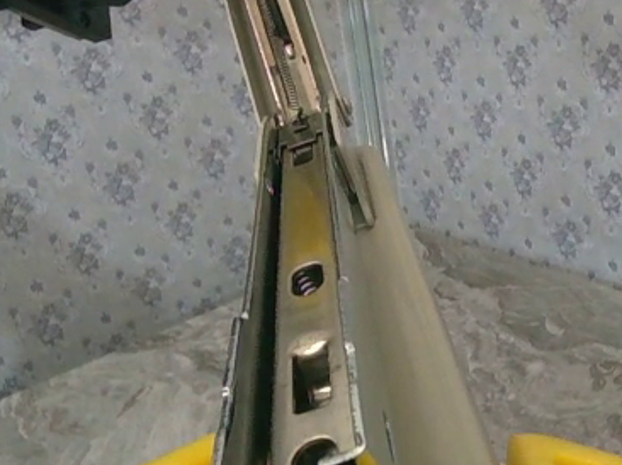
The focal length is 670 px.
distance from camera to the point at (192, 433)? I need it in mm. Roughly is fine. Answer: 579 millimetres.
Which sits closer to the camera, the point at (478, 114) or the point at (531, 382), in this frame? Answer: The point at (531, 382).
Check whether the point at (271, 229) lies at a greater depth than the point at (546, 48). Return a boolean. Answer: False
